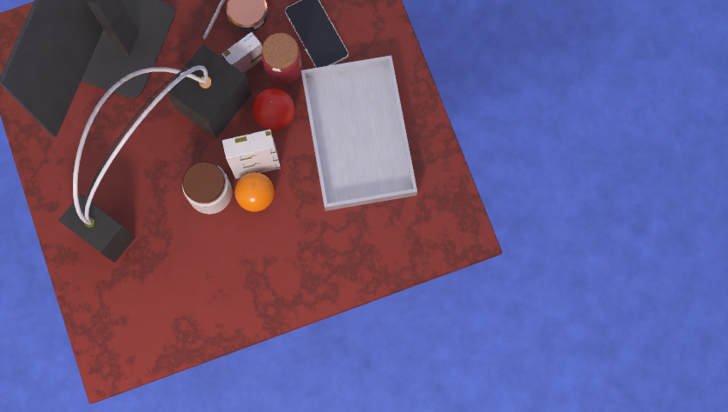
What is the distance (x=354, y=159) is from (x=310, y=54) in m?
0.241

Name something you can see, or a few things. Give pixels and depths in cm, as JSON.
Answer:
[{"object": "jar", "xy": [207, 187], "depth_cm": 207.4}]

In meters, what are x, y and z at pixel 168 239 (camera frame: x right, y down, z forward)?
(-0.392, 0.066, 2.151)

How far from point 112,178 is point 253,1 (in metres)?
0.466

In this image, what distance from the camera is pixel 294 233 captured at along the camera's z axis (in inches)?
84.82

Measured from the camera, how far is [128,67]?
7.273 feet

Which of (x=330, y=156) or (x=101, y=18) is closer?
(x=101, y=18)

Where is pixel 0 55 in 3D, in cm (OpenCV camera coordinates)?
(-75.7, -31.4, 223.2)

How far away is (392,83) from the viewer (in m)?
2.201

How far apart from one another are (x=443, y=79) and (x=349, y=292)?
994mm

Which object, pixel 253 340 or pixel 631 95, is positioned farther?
pixel 631 95

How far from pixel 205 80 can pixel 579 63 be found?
1.268 m

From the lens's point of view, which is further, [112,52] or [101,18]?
[112,52]

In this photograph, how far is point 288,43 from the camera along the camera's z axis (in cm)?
212.7

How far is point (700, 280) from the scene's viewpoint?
2826 mm

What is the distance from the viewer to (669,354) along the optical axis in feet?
9.136

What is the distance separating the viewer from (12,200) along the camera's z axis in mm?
2865

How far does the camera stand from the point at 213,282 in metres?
2.133
